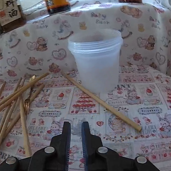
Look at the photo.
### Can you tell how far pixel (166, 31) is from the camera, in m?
Depth: 0.229 m.

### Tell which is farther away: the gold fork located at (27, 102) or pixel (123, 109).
The gold fork located at (27, 102) is the more distant one.

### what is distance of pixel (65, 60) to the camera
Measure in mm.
I'd say 311 mm.

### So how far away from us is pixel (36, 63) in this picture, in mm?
That's 308 mm.

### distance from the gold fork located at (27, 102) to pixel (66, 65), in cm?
Approximately 13.6 cm.

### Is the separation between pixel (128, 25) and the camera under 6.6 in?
no

